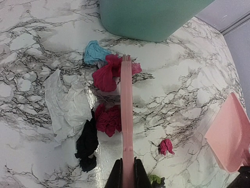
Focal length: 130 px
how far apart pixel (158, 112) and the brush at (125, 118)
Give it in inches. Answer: Approximately 6.7 inches.
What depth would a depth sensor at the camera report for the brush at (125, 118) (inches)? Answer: Approximately 4.1 inches.
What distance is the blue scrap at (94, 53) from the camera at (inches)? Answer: Approximately 8.6 inches.
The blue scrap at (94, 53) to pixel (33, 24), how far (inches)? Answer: Approximately 6.5 inches.
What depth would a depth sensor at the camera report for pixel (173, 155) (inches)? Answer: Approximately 10.0 inches.
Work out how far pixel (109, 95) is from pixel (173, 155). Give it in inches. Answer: Approximately 7.3 inches.
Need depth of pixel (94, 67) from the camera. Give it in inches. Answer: Approximately 9.3 inches.
